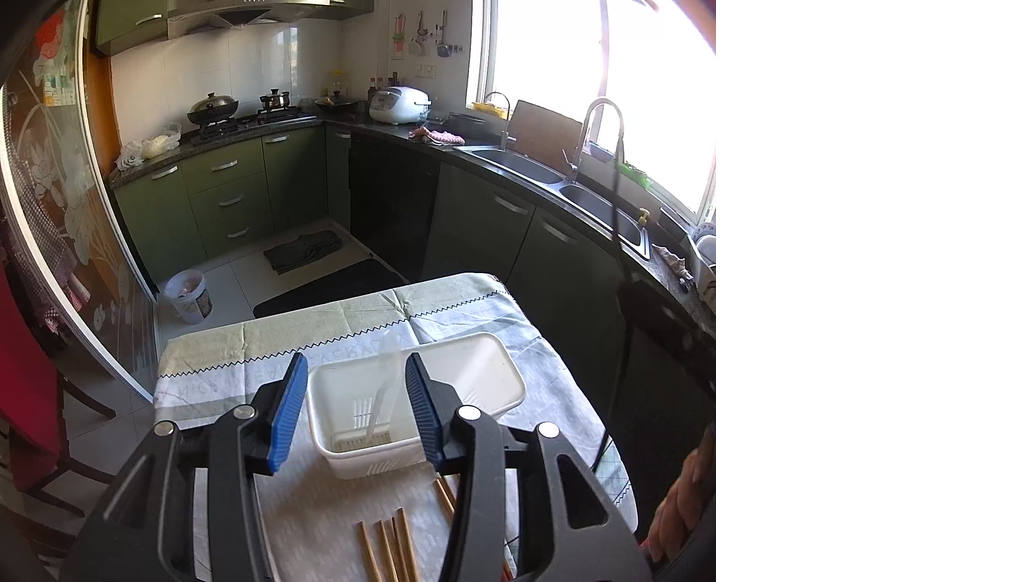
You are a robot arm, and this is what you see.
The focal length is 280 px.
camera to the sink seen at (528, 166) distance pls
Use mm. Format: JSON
{"answer_mm": 952}

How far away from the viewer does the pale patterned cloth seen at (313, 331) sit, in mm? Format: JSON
{"answer_mm": 394}

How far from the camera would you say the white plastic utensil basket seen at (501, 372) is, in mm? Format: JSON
{"answer_mm": 179}

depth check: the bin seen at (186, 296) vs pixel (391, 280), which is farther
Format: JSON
{"answer": "pixel (391, 280)"}

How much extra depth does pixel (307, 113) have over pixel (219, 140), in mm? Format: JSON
{"answer_mm": 364}

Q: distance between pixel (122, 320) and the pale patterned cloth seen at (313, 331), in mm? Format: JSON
{"answer_mm": 974}

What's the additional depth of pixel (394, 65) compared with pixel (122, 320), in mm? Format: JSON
{"answer_mm": 564}

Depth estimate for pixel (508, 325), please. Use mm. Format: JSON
{"answer_mm": 400}

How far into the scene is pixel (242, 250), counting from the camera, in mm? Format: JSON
{"answer_mm": 1693}

